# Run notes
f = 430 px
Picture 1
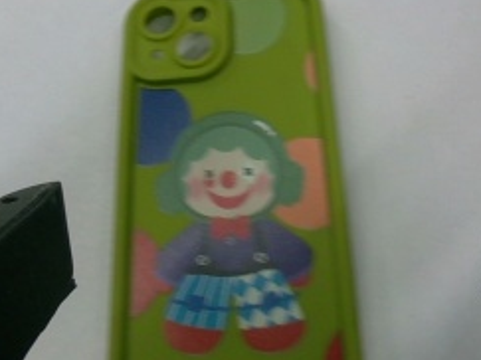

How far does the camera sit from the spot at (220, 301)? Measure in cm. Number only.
13.4
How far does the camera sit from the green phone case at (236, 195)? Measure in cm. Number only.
14.2
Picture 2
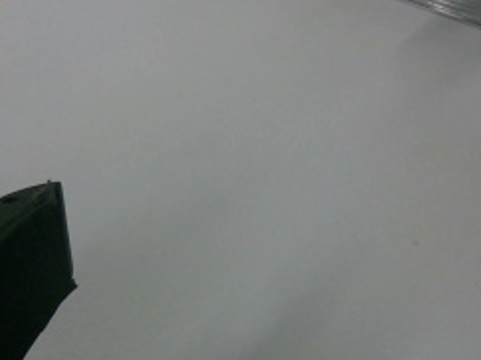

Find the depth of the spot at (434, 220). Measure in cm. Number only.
20.5
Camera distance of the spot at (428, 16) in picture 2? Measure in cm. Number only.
33.7
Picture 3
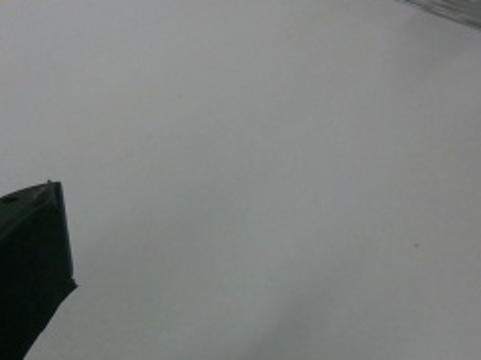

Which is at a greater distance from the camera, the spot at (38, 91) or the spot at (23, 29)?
spot at (23, 29)
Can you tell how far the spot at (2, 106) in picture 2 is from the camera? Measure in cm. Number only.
24.9
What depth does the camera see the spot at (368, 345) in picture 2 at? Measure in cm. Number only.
16.5
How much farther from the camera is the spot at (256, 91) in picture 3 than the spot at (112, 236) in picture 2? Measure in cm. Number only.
7.3
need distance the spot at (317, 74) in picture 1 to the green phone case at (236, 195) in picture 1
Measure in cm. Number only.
5.2
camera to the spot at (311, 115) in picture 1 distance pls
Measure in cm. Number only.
14.7
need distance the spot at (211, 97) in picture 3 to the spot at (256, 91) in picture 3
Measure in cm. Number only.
2.9
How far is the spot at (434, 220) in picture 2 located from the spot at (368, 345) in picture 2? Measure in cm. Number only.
7.3
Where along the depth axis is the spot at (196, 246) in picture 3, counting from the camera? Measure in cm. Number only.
19.2
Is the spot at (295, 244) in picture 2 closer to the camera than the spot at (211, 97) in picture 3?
yes
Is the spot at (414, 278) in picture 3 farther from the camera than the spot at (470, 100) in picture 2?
no
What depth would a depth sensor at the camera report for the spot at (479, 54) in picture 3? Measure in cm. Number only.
30.4
